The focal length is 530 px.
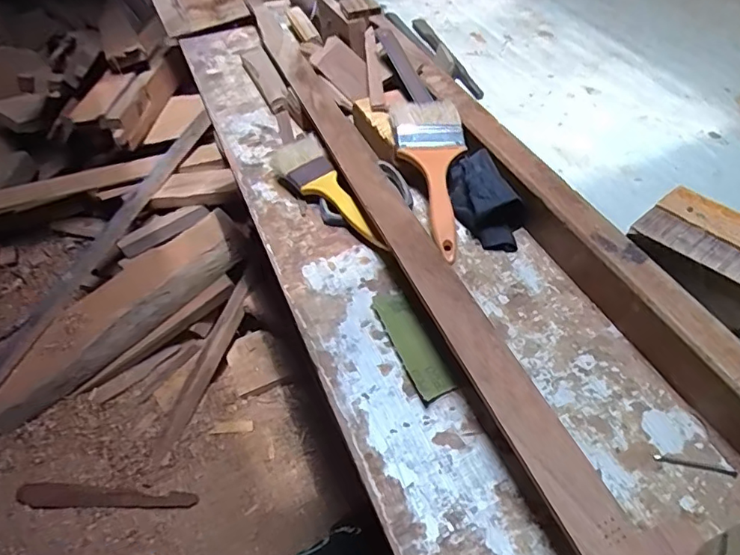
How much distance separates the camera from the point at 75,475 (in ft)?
3.884

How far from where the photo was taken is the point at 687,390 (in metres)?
0.358

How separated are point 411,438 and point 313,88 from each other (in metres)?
0.449

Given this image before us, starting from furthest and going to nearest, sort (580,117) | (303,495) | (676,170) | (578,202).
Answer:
(303,495) > (580,117) > (676,170) > (578,202)

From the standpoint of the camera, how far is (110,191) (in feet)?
5.271

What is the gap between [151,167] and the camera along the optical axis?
165.6 centimetres

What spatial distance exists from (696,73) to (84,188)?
1544 millimetres

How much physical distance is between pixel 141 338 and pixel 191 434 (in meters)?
0.282

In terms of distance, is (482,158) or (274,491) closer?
(482,158)

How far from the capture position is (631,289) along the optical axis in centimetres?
39.7

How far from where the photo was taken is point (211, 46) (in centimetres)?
82.4

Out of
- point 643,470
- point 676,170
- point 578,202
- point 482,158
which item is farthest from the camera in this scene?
point 676,170

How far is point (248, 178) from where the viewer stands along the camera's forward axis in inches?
23.10

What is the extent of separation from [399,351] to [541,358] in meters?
0.111

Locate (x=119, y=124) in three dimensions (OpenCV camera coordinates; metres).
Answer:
(-0.724, -0.441, 1.615)

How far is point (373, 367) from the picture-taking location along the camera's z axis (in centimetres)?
40.6

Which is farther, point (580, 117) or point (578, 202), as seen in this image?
point (580, 117)

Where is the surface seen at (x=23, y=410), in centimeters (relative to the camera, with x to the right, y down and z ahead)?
(-79.7, 30.9, 125.7)

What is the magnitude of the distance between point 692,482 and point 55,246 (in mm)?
1835

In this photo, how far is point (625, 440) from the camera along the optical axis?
35.6 centimetres

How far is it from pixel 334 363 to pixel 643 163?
413 millimetres

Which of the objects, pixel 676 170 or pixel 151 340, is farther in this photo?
pixel 151 340

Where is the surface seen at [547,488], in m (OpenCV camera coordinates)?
(0.102, 0.121, 0.296)
